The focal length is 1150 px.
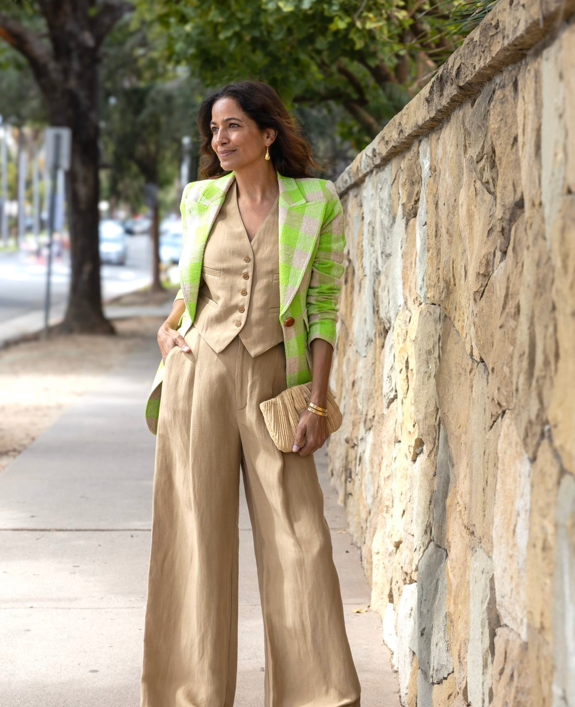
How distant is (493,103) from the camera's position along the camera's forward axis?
2772mm

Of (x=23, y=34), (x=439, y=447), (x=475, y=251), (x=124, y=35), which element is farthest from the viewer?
(x=124, y=35)

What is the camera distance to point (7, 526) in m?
6.02

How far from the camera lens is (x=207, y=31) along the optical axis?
10045 mm

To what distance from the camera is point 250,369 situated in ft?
11.1

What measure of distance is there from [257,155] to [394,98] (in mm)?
6719

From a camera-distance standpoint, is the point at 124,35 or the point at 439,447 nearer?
the point at 439,447

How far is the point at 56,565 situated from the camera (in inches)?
210

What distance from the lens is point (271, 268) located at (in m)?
3.40

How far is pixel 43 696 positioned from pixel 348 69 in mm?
7857

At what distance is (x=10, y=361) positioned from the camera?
45.6 feet

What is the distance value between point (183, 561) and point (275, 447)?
0.46 m

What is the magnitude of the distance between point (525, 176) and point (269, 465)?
1.33 meters

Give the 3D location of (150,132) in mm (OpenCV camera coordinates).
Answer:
(-2823, -4559, 23754)

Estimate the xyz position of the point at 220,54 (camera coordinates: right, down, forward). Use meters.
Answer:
(-0.59, -2.65, 10.23)

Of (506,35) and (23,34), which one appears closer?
(506,35)

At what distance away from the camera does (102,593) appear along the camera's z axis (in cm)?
494

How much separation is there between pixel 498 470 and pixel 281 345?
0.99 meters

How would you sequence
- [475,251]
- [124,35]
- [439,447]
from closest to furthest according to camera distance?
[475,251] → [439,447] → [124,35]

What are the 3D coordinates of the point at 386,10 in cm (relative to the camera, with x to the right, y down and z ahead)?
(72, -251, 844)

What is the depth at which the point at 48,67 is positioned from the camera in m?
15.8

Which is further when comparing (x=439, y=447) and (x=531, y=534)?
(x=439, y=447)

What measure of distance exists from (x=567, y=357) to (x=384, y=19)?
698 centimetres
